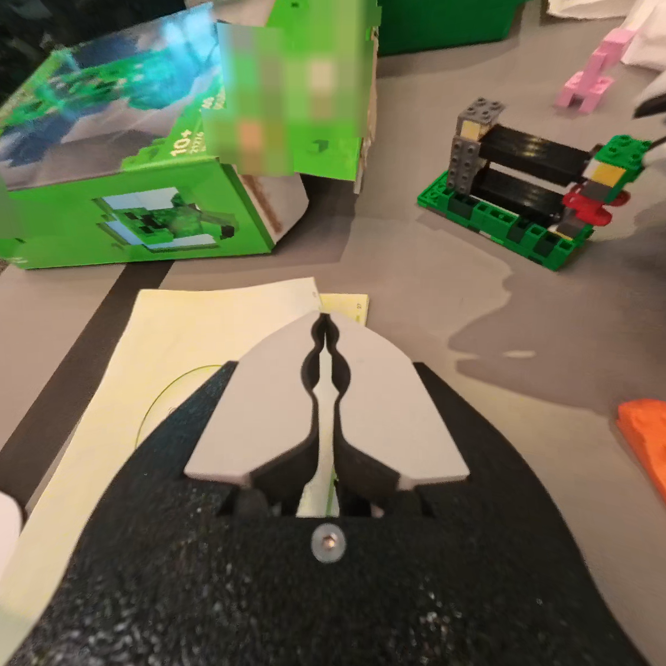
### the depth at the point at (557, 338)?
Approximately 6.2 inches.

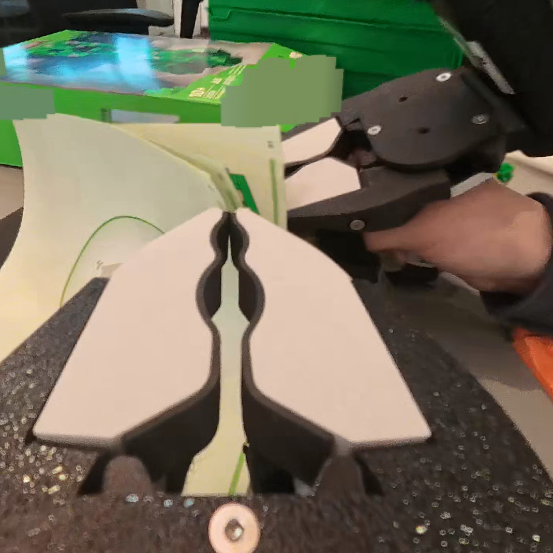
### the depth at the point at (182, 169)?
Approximately 5.8 inches.

